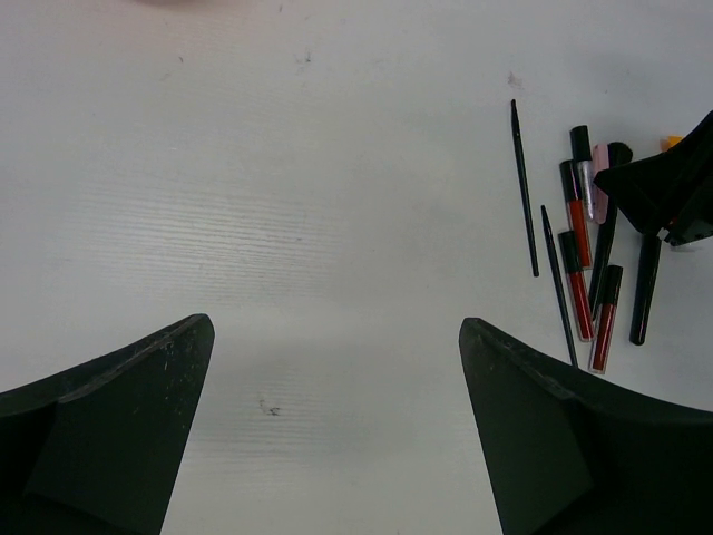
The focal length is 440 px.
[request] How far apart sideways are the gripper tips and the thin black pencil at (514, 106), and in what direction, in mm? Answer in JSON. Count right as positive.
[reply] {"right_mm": 152}
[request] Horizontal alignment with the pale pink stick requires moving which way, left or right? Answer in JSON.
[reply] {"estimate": "right"}
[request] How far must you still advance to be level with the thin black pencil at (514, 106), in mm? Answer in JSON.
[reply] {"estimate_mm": 287}
